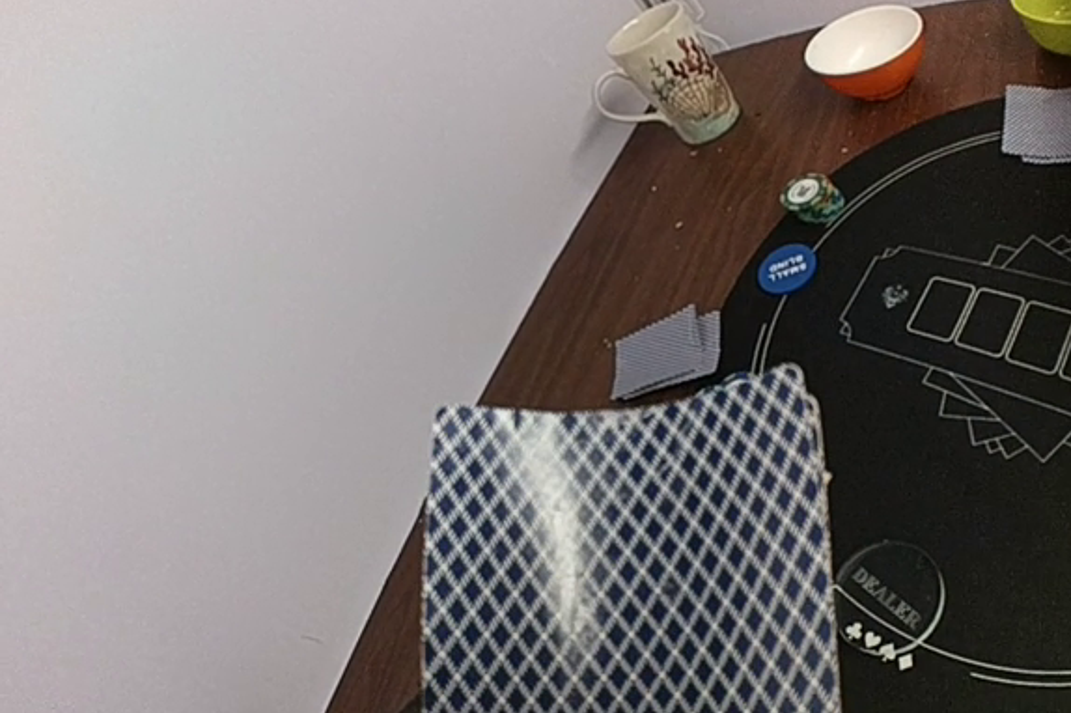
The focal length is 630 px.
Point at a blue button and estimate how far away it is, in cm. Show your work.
Location: (790, 265)
Edges: (759, 283), (814, 255)
Span in the image = sqrt((814 - 759)**2 + (283 - 255)**2) = 62 px
Physical span ~ 4.8 cm
Distance = focal length * physical span / span in the image = 630 * 4.8 / 62 = 48.8 cm
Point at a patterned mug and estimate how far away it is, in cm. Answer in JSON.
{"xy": [657, 51], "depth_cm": 54.8}
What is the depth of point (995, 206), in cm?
37.3
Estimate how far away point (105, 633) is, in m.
0.397
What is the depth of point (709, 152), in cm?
62.4
